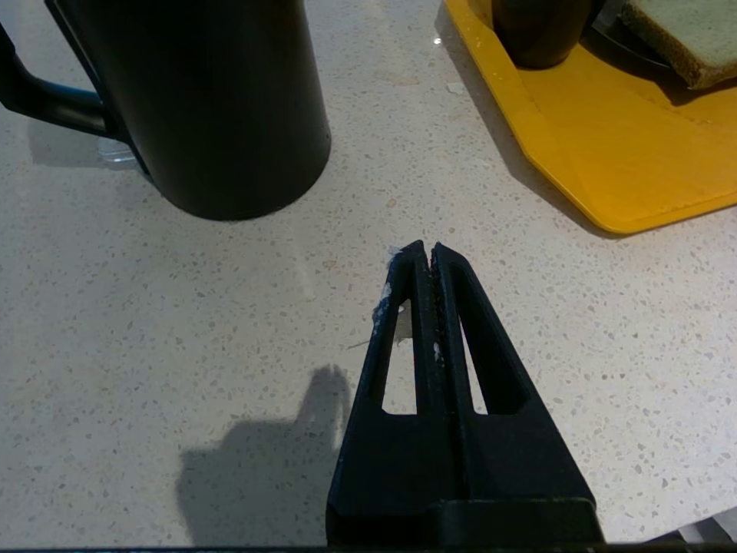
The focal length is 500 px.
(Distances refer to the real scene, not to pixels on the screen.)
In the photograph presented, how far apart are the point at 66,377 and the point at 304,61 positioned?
23.7 centimetres

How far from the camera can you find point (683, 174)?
35.6cm

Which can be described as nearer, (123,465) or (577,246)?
(123,465)

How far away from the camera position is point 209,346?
0.307 meters

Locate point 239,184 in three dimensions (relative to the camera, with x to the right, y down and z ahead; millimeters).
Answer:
(-82, -58, 314)

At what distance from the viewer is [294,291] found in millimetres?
322

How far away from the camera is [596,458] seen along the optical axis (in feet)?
0.896

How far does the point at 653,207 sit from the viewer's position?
13.51 inches

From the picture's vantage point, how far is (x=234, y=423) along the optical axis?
28.6cm

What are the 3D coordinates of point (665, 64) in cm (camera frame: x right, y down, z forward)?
(23.5, -16.9, 38.1)

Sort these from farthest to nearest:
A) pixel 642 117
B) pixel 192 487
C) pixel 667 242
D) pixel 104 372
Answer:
pixel 642 117 > pixel 667 242 > pixel 104 372 > pixel 192 487

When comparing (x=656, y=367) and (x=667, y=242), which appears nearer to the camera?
(x=656, y=367)

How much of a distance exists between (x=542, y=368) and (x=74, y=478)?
0.277m

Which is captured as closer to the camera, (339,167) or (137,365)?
(137,365)

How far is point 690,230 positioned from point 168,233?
14.36 inches

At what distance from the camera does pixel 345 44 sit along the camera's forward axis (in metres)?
0.422

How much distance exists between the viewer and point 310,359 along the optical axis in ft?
0.990

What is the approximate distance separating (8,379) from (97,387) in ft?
0.181

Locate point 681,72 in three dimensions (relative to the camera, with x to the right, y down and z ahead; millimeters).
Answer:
(241, -158, 371)

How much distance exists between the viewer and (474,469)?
7.5 centimetres

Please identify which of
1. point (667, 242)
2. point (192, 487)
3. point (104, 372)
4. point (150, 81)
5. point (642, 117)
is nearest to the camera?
point (150, 81)

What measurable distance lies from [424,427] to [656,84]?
1.397 feet

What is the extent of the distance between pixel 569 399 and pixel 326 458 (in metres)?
0.147
